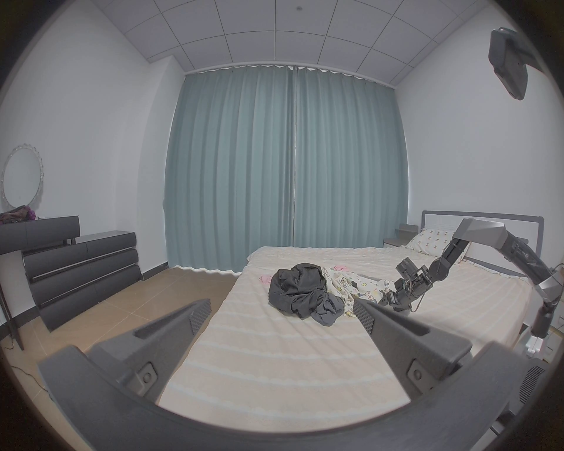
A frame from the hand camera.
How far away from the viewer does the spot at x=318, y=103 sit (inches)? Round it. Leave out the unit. 63
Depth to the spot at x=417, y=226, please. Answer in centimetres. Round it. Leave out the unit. 154
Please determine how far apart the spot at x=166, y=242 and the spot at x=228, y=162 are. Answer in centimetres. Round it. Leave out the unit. 133
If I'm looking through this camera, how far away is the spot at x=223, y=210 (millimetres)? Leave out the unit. 1727
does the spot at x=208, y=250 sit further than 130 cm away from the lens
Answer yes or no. yes
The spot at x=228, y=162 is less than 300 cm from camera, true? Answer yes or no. yes
